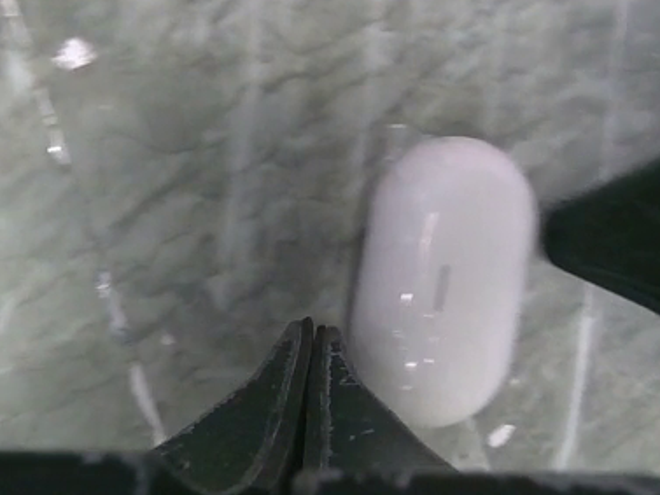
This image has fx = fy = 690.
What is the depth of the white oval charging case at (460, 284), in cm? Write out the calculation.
Real span ≈ 3.8 cm
Edges: (359, 268), (523, 295)
Apparent span = sqrt((523 - 359)^2 + (295 - 268)^2) = 166 px
Depth = focal length * real span / apparent span = 690 * 3.8 / 166 = 15.8 cm
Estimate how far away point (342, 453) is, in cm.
8.0
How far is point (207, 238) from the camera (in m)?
0.150
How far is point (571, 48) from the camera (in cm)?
18.3
